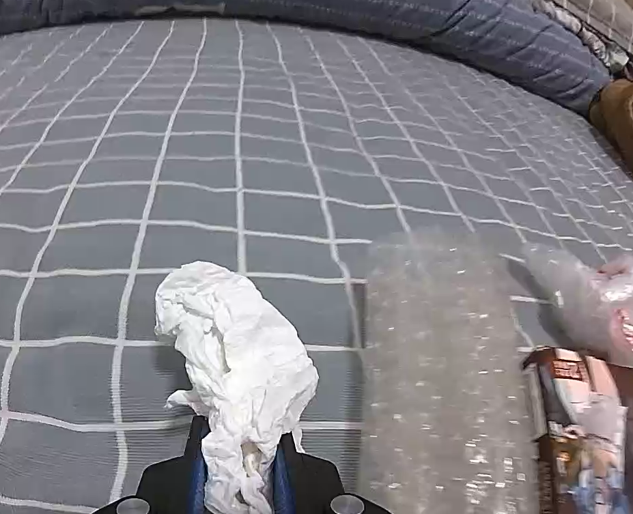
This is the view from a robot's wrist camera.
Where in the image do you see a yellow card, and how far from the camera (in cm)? There isn't a yellow card in this view.
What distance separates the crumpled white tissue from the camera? Seen from the camera, the crumpled white tissue lies at a depth of 11.7cm.
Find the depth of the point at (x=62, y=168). By my estimate, the point at (x=62, y=168) is 23.1cm from the camera.
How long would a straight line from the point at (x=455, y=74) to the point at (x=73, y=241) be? The straight-line distance between the point at (x=455, y=74) and the point at (x=73, y=241) is 64.3cm.
